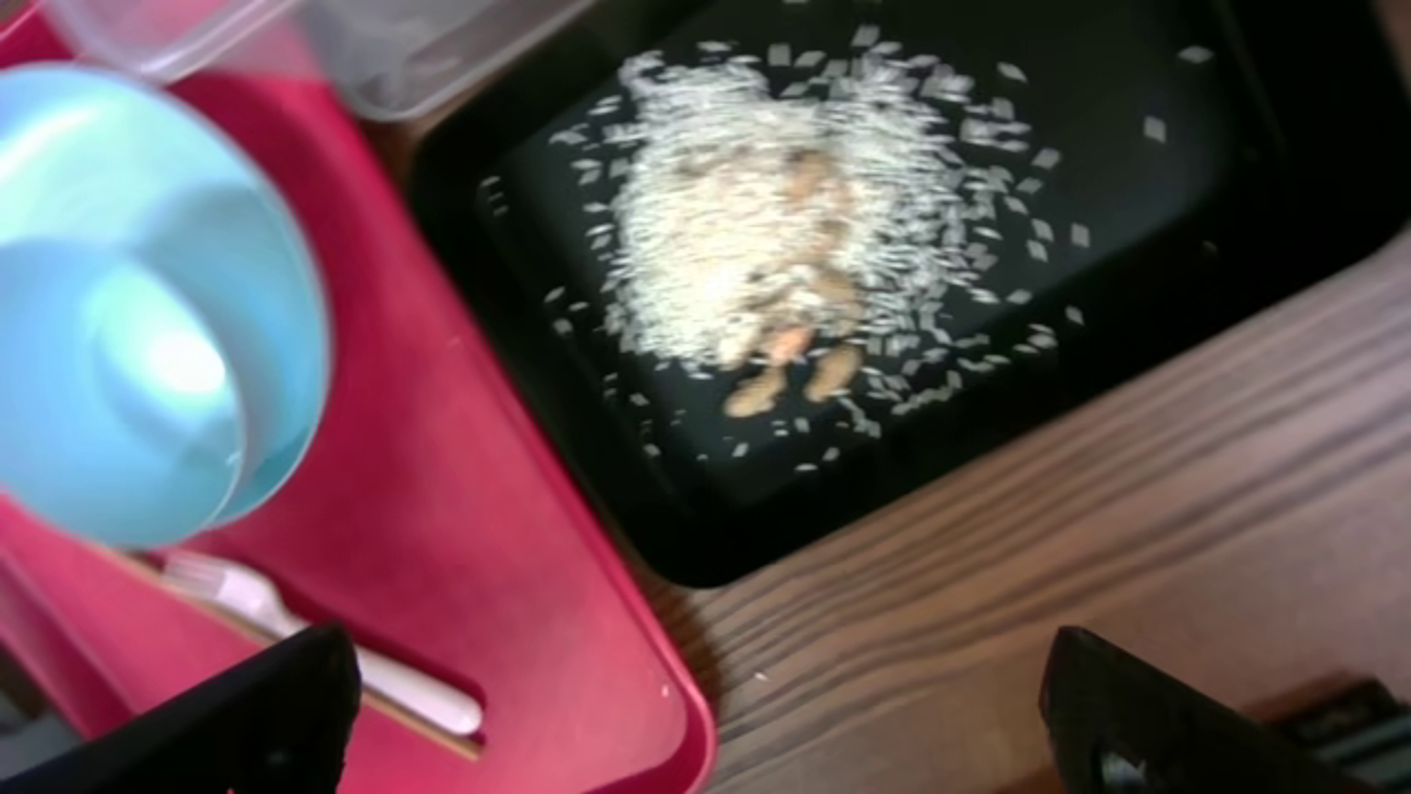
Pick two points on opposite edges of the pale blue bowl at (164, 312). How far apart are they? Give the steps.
Physical size ~ 17.3 cm
Edge pixels: (165, 95), (165, 543)
Apparent size = 543 - 95 = 448 px
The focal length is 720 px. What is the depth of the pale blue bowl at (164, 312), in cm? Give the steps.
Depth = focal length * physical size / apparent size = 720 * 17.3 / 448 = 27.8 cm
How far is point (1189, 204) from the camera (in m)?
0.244
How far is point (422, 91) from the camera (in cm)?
26.1
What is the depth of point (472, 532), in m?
0.314
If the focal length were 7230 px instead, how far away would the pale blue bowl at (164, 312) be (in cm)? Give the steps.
Depth = focal length * physical size / apparent size = 7230 * 17.3 / 448 = 279.2 cm
